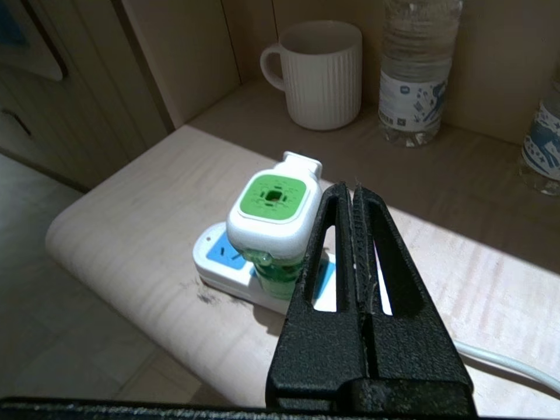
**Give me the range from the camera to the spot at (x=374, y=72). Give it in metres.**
approximately 0.445 m

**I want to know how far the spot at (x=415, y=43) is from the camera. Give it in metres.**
approximately 0.325 m

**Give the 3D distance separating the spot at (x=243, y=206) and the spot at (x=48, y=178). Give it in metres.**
approximately 1.837 m

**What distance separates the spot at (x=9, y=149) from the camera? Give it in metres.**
approximately 1.772 m

